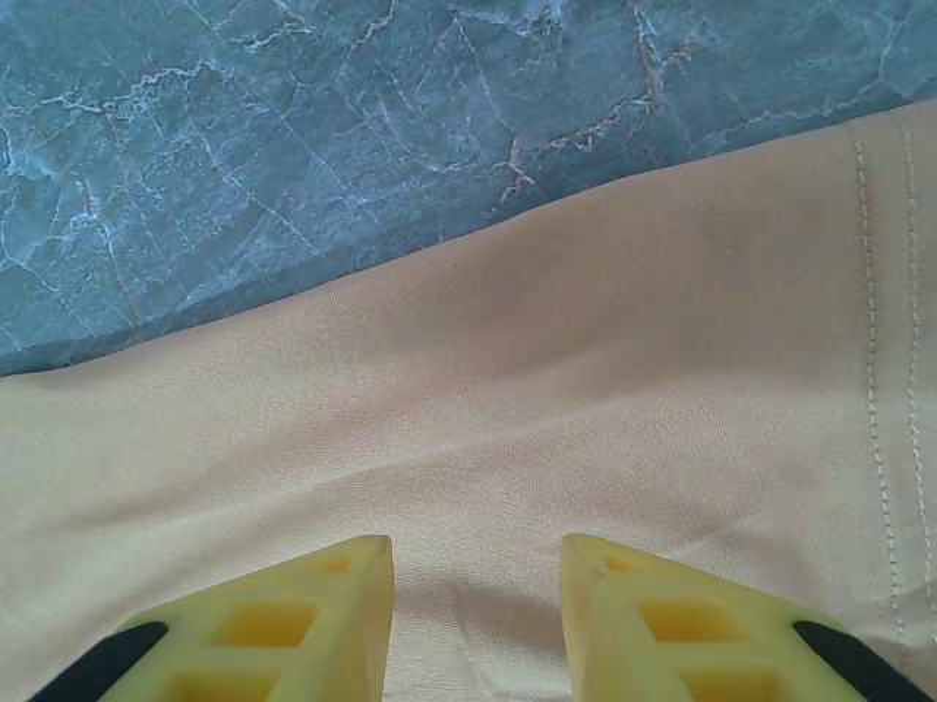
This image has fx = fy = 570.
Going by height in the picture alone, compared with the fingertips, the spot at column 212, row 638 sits lower.
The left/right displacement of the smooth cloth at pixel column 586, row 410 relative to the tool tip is 0.025 m right.
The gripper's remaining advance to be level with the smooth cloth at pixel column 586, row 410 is 0.044 m.
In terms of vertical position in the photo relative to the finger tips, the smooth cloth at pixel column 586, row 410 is further up.
